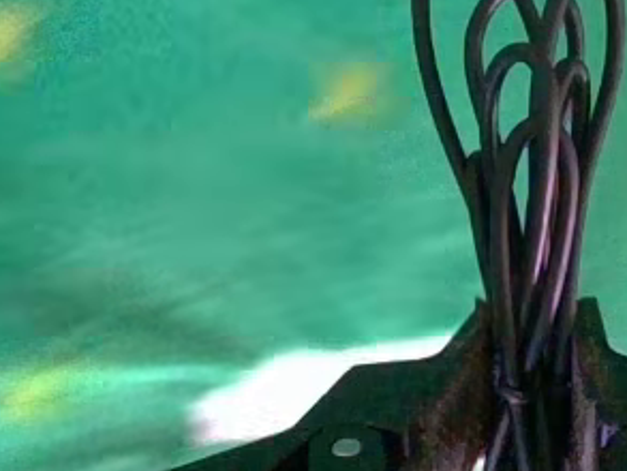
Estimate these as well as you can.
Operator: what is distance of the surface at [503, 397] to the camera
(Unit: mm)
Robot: approx. 137 mm
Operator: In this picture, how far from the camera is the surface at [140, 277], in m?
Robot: approx. 0.201 m
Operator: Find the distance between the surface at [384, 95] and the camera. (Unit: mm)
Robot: approx. 208 mm
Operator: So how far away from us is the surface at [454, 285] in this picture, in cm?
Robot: approx. 20.9 cm
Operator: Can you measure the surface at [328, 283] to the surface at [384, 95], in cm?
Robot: approx. 4.3 cm
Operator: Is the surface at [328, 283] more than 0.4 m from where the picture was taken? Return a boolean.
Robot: false
